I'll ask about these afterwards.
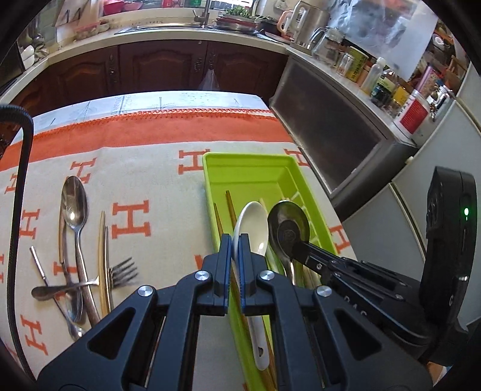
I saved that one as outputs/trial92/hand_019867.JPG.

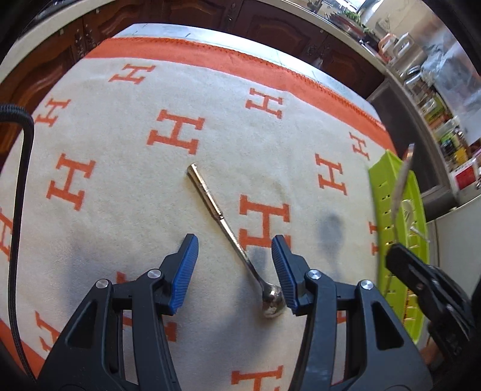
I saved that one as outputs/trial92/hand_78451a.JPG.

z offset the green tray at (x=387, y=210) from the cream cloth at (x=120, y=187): 2.1 inches
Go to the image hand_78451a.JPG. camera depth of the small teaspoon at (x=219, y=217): 5.3 inches
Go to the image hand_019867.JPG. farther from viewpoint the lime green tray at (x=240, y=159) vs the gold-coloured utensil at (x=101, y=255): The lime green tray
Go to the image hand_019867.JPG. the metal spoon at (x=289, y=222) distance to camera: 6.5 inches
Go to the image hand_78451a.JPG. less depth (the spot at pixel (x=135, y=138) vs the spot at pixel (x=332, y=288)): The spot at pixel (x=332, y=288)
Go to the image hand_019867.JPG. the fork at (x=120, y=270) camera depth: 5.7 inches
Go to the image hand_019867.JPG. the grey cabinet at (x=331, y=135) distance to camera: 22.4 inches
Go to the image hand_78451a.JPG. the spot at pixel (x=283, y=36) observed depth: 21.4 inches
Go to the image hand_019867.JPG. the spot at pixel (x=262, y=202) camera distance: 8.8 inches
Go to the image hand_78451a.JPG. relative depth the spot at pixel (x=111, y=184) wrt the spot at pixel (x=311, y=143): -3.2 inches
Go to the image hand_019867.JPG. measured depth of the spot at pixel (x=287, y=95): 29.4 inches
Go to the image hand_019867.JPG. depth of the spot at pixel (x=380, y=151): 15.7 inches
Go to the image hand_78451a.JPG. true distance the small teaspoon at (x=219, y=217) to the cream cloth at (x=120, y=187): 3.2 inches
